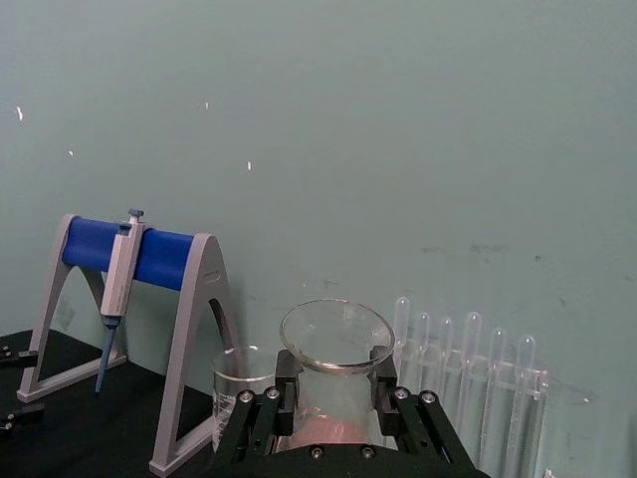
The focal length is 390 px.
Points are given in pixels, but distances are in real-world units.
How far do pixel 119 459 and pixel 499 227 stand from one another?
50.4 cm

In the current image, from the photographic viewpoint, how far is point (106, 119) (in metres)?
0.669

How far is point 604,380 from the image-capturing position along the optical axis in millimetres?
356

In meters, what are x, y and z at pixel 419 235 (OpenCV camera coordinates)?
(0.113, -0.004, 0.427)

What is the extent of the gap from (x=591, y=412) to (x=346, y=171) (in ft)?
1.125

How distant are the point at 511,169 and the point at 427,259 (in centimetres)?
12.2

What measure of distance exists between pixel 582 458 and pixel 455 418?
117 millimetres

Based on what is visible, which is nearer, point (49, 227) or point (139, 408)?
point (139, 408)

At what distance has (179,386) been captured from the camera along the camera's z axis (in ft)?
1.465

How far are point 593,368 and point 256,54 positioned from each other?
0.514m

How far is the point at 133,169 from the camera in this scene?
65.0 cm

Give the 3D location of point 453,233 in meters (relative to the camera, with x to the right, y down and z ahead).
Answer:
(0.143, -0.006, 0.409)

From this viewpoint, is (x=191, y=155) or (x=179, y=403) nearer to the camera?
(x=179, y=403)

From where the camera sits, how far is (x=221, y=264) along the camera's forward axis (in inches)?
19.15

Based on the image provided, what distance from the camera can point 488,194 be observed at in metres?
0.389

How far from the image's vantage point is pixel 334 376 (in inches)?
5.56

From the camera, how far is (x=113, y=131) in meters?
0.664

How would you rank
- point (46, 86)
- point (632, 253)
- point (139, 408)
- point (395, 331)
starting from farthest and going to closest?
point (46, 86) → point (139, 408) → point (395, 331) → point (632, 253)

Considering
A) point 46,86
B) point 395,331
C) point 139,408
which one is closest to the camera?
point 395,331

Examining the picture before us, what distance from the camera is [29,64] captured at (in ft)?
2.510

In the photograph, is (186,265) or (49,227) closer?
(186,265)

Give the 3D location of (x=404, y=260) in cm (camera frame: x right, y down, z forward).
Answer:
(9.9, 2.4, 43.8)

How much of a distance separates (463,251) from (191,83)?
17.35 inches
